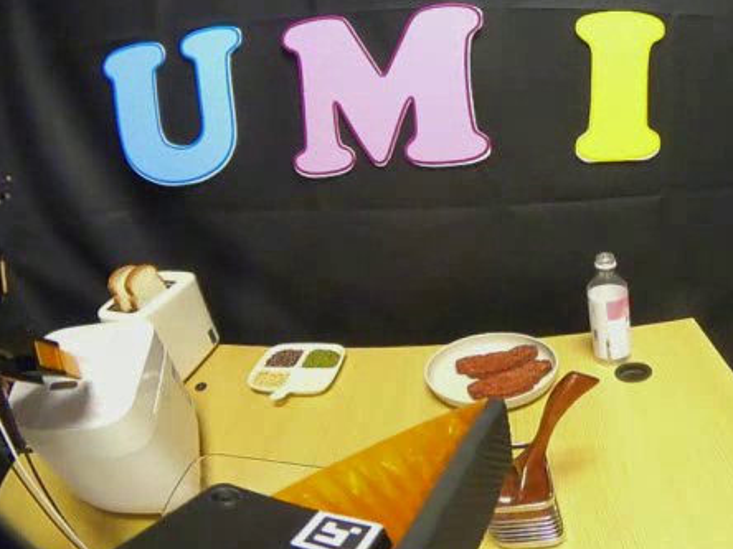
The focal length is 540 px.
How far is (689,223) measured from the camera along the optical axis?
0.877 metres

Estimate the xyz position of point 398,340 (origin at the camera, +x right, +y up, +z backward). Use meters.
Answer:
(0.059, -0.150, -1.095)

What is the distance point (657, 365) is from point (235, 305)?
0.856 metres

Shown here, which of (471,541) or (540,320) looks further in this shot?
(540,320)

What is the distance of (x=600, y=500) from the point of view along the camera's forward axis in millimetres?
504

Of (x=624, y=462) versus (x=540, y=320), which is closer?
(x=624, y=462)

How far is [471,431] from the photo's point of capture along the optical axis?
146 millimetres

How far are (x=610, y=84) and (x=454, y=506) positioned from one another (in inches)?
36.00

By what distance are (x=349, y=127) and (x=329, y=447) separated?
0.608m

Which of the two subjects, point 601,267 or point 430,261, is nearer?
point 601,267

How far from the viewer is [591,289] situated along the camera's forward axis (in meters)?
0.719

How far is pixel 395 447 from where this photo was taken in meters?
0.141

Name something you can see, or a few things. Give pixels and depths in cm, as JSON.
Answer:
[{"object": "wooden spoon", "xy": [548, 421], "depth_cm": 48.1}]

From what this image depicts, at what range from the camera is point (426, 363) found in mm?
844

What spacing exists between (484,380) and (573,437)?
0.191m

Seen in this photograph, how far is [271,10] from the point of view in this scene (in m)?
0.906

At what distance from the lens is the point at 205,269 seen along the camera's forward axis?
114.5 cm

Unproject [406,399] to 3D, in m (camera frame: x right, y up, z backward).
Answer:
(0.046, -0.213, -0.800)
